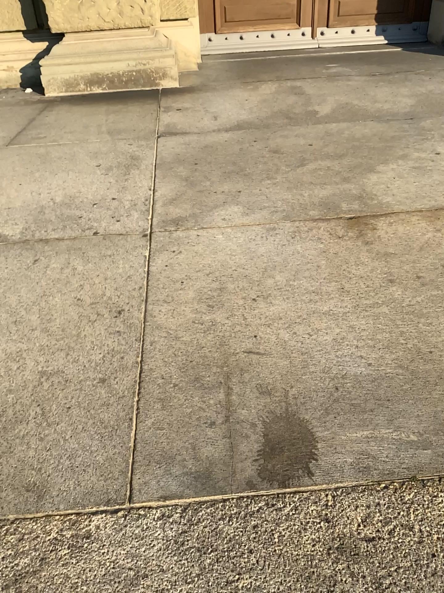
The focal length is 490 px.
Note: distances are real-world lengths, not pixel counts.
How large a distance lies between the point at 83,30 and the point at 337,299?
12.7 ft

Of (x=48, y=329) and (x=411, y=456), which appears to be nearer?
(x=411, y=456)

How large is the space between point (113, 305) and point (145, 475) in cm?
77

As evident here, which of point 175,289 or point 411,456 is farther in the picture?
point 175,289

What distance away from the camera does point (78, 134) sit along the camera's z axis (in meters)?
3.60

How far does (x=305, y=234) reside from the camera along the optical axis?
2.23 metres

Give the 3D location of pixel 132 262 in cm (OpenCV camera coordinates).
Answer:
(-38, -12, 211)

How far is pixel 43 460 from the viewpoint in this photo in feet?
4.24

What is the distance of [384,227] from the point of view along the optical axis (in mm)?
2254

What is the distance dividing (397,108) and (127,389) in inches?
131

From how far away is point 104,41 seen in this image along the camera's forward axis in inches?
174

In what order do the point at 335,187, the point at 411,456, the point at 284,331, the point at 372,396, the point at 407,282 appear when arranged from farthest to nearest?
the point at 335,187 > the point at 407,282 > the point at 284,331 > the point at 372,396 > the point at 411,456

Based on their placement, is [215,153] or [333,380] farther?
[215,153]

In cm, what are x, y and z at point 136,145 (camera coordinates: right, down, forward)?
(-57, -97, 332)

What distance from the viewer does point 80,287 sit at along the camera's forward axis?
1.96m

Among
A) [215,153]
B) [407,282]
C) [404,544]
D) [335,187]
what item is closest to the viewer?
[404,544]

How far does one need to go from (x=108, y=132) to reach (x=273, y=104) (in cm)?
139

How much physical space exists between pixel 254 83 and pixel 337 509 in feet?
14.5

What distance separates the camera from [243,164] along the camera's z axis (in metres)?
2.95

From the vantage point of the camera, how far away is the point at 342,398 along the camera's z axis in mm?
1424

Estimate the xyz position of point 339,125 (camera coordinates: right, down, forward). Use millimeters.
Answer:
(853, -1182, 3520)

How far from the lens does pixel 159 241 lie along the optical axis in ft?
7.36

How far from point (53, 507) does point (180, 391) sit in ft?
1.52
